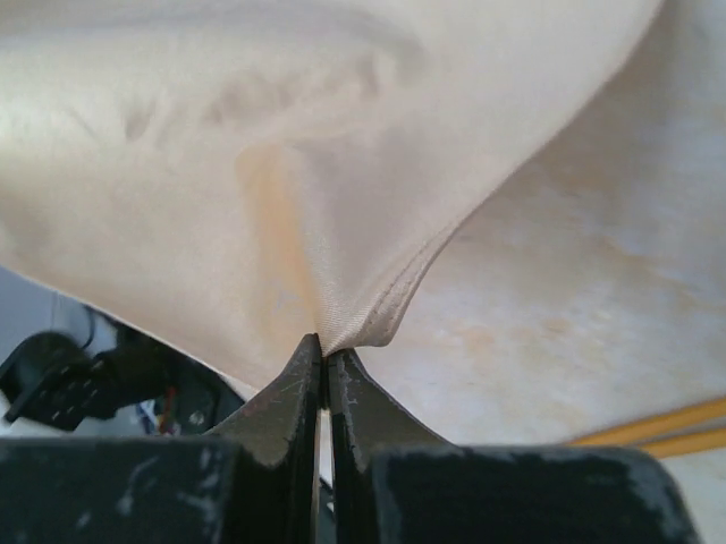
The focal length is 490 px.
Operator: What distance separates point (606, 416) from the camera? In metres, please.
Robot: 0.255
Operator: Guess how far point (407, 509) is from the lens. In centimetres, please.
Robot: 3.1
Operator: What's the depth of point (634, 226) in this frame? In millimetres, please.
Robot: 238
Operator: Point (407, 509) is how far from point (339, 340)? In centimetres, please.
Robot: 10.5
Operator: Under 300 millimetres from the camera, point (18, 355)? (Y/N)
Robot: N
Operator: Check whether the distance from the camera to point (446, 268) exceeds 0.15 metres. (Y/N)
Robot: Y
